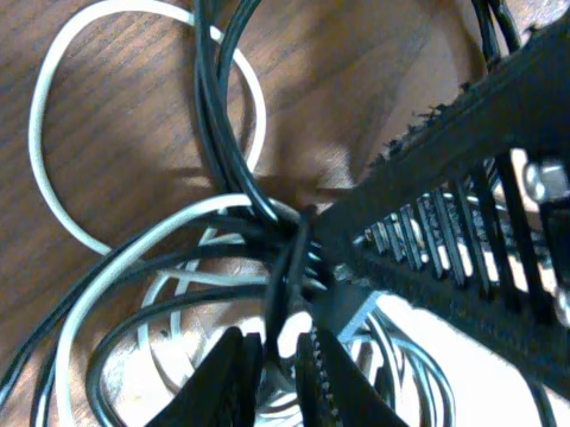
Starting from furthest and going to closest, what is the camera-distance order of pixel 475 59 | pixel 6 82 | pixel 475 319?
pixel 475 59 → pixel 6 82 → pixel 475 319

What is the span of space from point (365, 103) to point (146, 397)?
0.12 metres

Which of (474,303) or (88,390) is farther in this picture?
(88,390)

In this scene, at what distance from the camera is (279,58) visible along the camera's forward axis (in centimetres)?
12.8

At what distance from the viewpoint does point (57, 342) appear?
11.8 centimetres

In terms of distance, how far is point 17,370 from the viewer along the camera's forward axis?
11.6cm

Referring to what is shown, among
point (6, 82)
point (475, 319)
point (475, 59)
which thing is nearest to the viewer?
point (475, 319)

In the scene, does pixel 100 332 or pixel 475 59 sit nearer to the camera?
pixel 100 332

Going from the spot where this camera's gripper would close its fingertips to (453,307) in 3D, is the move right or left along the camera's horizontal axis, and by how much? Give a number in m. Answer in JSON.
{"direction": "right", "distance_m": 0.033}

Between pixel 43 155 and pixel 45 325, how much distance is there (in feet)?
0.17

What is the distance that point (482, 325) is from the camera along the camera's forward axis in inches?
2.53

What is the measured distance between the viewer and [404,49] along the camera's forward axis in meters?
0.14

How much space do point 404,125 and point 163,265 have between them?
9.7cm

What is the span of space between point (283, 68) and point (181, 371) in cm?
10.8

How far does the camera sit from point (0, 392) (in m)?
0.12

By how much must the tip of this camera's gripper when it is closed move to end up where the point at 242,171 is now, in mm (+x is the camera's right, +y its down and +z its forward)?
(-10, -47, 22)

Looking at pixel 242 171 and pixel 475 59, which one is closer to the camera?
pixel 242 171

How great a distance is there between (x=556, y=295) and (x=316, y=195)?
0.09 m

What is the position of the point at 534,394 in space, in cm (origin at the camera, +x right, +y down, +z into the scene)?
(10.4, 7.6, 16.1)

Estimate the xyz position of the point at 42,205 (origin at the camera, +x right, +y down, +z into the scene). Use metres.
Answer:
(-0.074, -0.002, 0.115)

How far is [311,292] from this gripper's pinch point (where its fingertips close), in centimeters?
2.9

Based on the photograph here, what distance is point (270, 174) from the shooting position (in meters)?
0.13

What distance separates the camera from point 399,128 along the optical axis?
0.460 feet

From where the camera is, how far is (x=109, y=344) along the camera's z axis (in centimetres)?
12.0

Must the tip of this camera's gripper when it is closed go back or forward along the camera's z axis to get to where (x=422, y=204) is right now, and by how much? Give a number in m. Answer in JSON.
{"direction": "back", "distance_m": 0.025}

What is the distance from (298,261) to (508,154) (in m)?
0.07

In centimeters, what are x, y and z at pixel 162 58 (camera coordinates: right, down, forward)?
(-3.8, -4.8, 11.9)
